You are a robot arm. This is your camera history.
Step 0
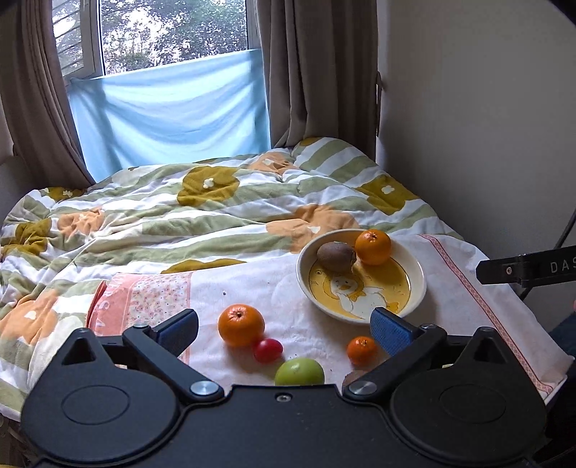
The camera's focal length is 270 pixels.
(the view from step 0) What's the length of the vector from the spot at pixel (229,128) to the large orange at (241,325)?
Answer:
53.3 inches
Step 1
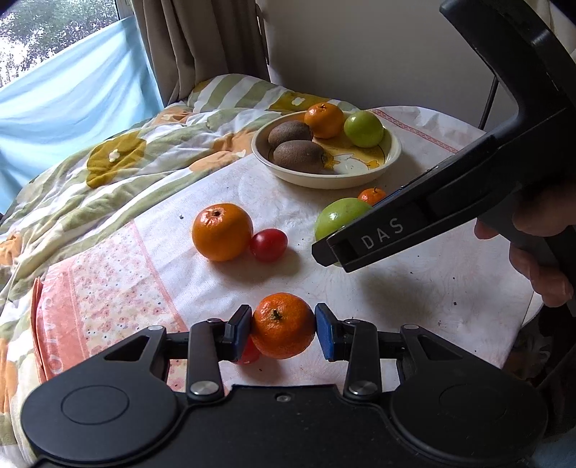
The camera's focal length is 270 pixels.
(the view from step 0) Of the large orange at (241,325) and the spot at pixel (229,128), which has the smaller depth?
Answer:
The large orange at (241,325)
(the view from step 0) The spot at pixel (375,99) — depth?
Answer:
48.1 inches
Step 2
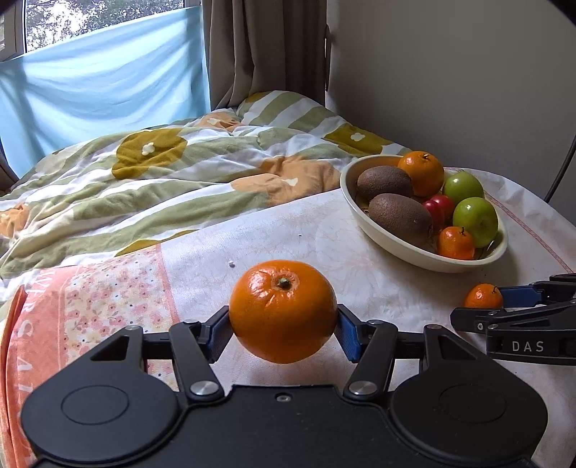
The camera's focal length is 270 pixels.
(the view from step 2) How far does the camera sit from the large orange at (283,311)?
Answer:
4.5 inches
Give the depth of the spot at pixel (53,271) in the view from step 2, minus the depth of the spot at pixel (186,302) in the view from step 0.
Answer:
-6.2 inches
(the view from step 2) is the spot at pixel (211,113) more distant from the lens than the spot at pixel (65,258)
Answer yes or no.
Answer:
Yes
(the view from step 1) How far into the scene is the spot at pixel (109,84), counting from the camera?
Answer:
37.3 inches
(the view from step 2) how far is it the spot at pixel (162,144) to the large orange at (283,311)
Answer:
30.6 inches
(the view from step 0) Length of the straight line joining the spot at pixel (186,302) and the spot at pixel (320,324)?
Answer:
7.9 inches
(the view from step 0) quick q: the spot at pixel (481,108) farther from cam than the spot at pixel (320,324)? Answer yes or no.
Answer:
Yes
